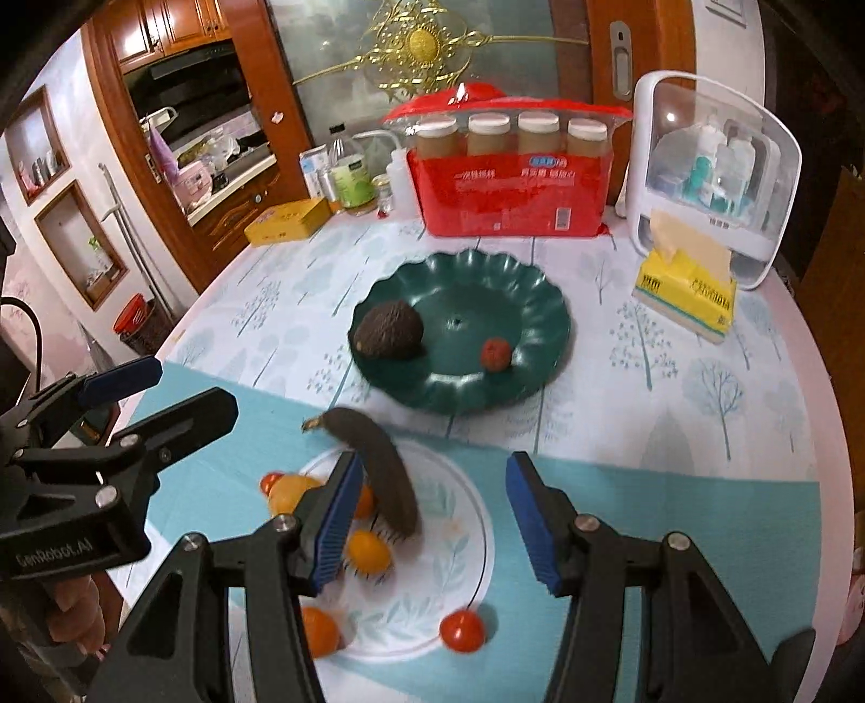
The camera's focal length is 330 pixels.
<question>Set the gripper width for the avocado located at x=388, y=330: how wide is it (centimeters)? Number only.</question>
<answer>7</answer>
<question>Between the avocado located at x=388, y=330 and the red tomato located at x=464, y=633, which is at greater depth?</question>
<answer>avocado</answer>
